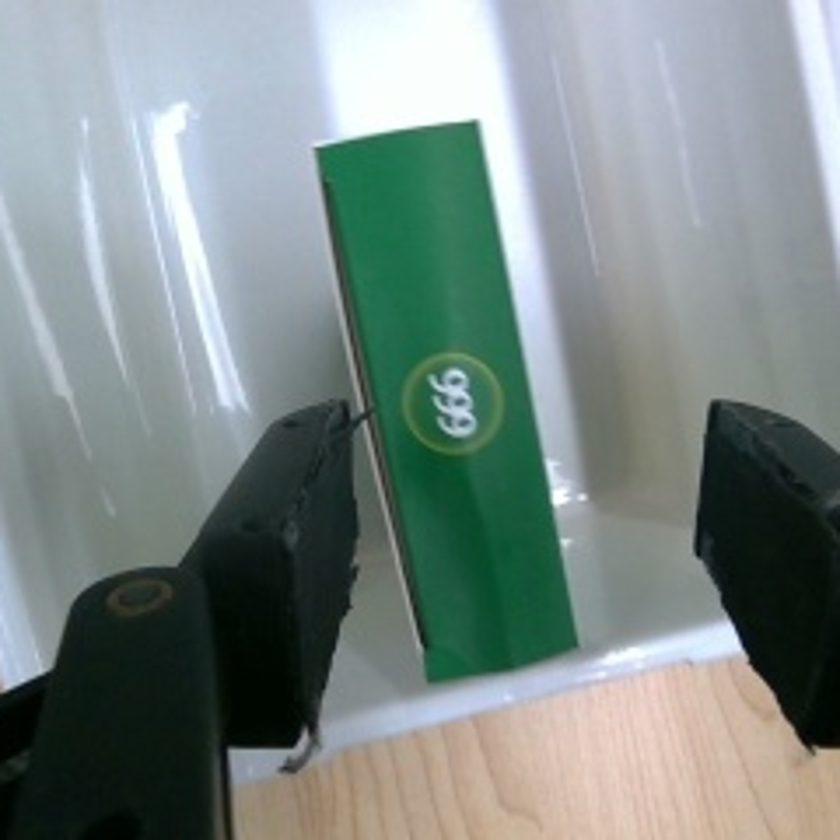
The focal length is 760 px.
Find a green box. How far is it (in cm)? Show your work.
Location: (421, 253)
Opposite edges: (394, 136), (497, 668)
Span in the image = √((497 - 394)² + (668 - 136)²) = 542 px
Actual span ≈ 8.9 cm
Depth = focal length · actual span / span in the image = 760 · 8.9 / 542 = 12.5 cm
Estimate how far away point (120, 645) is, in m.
0.06
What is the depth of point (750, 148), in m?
0.17
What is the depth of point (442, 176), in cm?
12.3
